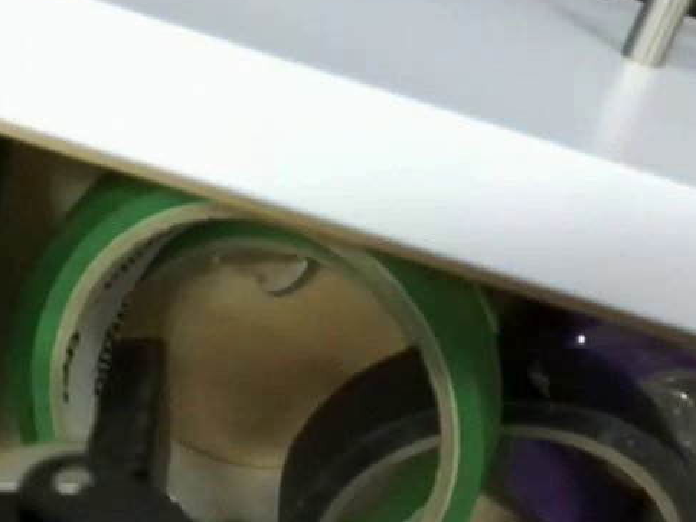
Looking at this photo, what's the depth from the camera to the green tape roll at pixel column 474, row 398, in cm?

around 19.7 cm

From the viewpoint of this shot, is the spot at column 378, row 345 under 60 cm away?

yes

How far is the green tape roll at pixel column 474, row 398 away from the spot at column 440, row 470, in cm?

around 1.5 cm

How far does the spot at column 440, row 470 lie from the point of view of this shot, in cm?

around 20.0 cm

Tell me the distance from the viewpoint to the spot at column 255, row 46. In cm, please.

around 13.4 cm

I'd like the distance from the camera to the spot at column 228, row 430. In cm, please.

around 27.9 cm

